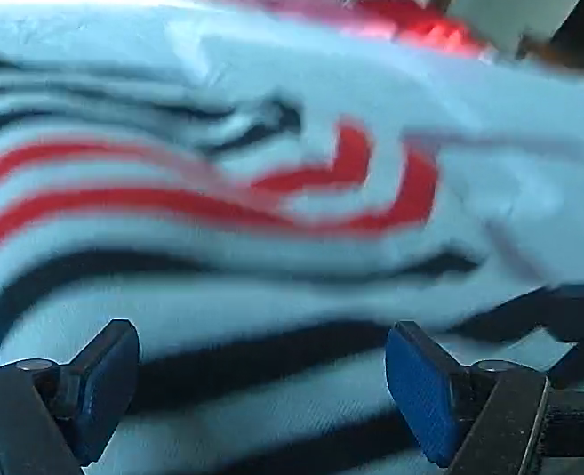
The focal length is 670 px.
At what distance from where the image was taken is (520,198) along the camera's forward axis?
46.9 centimetres

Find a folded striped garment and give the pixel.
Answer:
(195, 202)

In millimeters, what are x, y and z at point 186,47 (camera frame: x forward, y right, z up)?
(468, -77, 137)

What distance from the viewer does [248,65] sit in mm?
482

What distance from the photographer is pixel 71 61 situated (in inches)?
15.62

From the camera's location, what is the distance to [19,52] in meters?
0.388

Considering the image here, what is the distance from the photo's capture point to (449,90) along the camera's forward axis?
1.959 ft

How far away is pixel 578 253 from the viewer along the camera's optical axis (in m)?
0.434

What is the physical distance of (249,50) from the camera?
50.5 cm

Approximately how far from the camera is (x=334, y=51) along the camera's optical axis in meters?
0.570
